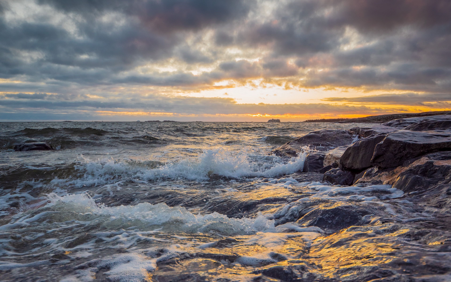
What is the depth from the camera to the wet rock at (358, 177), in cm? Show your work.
Edges: (353, 180), (366, 170)
Real size across the view ≈ 36.3 cm
Size in the image = √((366 − 353)² + (180 − 170)²) = 16 px
Focal length ≈ 230 px
Distance from the camera = focal length × real size / size in the image = 230 × 36.3 / 16 = 521.8 cm
